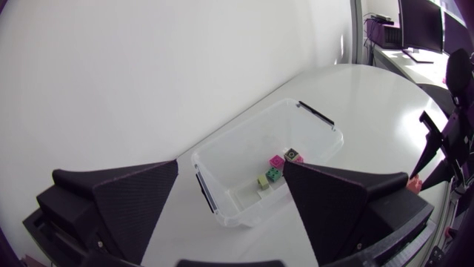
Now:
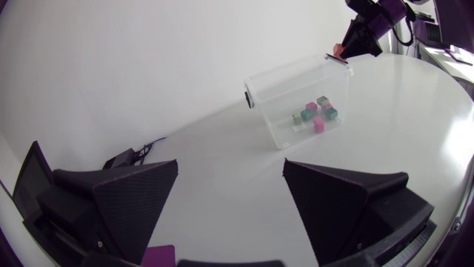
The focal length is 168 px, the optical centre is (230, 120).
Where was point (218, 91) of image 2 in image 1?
[155, 146]
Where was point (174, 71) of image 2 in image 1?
[96, 132]
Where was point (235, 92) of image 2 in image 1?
[176, 142]
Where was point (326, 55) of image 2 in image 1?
[298, 103]
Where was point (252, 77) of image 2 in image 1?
[201, 152]
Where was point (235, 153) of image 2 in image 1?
[198, 236]
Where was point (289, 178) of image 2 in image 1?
on the gripper
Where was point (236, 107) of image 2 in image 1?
[180, 161]
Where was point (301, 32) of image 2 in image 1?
[250, 54]
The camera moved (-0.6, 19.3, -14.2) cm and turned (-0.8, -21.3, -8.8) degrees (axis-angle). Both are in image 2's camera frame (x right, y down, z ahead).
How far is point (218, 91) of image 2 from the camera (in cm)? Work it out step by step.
In image 1: (155, 146)
Lens distortion: too large to triangulate
Depth ≈ 76.7 cm
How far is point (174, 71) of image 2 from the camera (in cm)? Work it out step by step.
In image 1: (96, 132)
Lens distortion: too large to triangulate
Depth ≈ 68.4 cm
